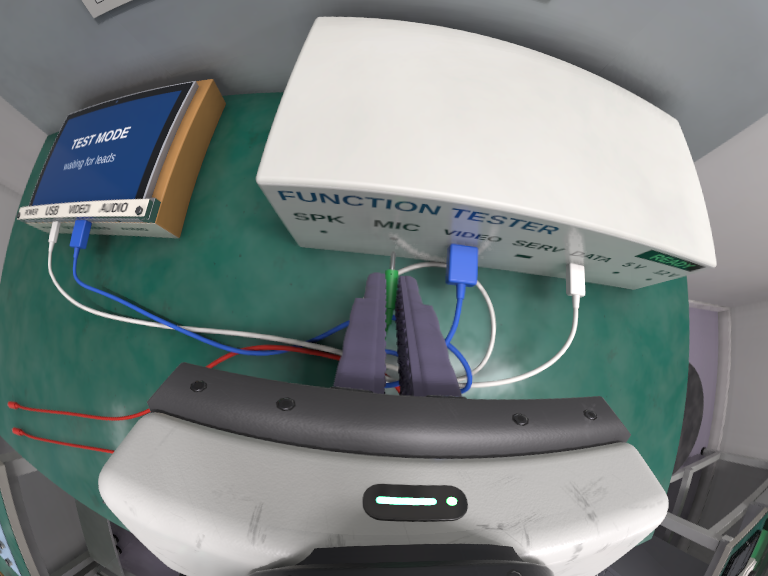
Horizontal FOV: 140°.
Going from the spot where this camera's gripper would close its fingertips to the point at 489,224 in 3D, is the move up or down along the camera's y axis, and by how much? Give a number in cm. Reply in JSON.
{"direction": "up", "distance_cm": 4.0}

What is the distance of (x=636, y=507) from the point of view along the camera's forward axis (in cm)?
4.0

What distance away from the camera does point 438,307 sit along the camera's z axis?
264 millimetres

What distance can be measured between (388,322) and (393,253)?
0.047 m

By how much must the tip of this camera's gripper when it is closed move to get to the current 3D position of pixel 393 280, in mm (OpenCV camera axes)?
(2, -7, 0)

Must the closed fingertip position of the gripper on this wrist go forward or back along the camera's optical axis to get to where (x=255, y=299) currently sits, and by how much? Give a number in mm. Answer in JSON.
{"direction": "forward", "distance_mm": 48}

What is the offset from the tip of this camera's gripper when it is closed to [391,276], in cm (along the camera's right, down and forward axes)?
(0.1, -1.0, 0.0)

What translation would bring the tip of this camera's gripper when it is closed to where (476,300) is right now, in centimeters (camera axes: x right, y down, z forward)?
(7.6, 0.9, 5.8)

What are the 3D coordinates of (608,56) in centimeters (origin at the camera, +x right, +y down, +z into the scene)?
(20.5, -21.1, 17.9)

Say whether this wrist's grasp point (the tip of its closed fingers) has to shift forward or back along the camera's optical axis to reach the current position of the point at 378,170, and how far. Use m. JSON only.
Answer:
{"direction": "back", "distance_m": 0.056}

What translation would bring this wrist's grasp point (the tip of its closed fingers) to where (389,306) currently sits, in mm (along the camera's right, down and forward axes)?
(-1, 10, -3)

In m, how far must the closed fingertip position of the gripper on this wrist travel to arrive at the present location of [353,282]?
0.063

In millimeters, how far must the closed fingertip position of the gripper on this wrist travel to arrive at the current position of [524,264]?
121

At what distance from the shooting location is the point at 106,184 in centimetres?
21.1

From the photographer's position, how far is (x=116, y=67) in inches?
8.12

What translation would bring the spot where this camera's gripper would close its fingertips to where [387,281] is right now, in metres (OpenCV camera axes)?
(-0.002, -0.007, 0.000)

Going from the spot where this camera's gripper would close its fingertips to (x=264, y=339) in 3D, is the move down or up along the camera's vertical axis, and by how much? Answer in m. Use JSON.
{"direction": "down", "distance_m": 0.041}

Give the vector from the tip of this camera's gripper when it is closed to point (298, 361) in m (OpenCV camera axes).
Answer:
(-0.075, 0.059, 0.042)
